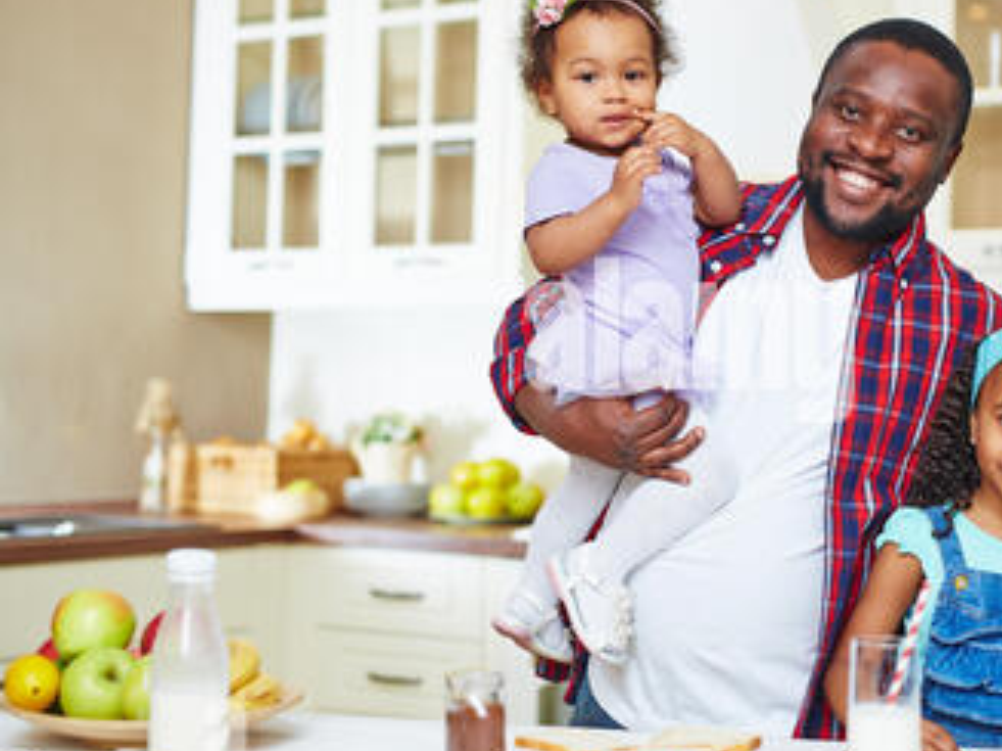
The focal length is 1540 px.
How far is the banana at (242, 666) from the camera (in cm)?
147.4
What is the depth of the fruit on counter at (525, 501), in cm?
355.7
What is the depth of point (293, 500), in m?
3.53
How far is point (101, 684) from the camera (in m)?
1.42
